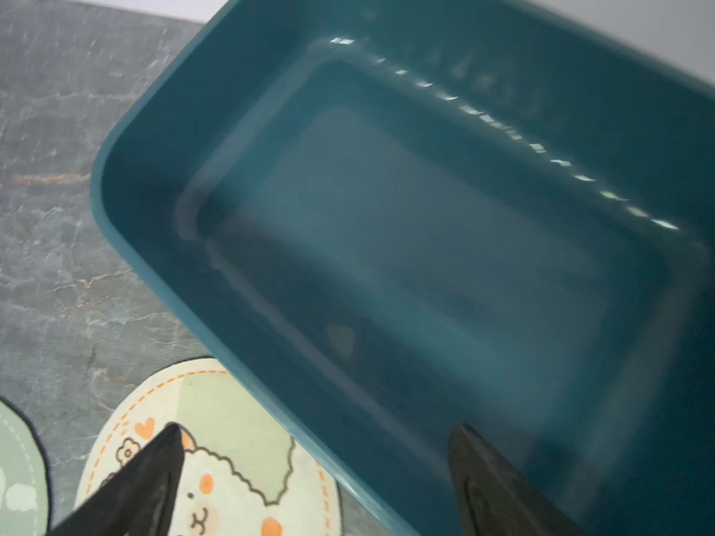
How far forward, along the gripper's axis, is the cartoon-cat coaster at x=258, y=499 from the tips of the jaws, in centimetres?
That'd be 5.2 centimetres.
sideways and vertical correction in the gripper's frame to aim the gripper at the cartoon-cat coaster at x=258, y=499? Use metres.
You'd move 0.035 metres to the left and 0.120 metres down.
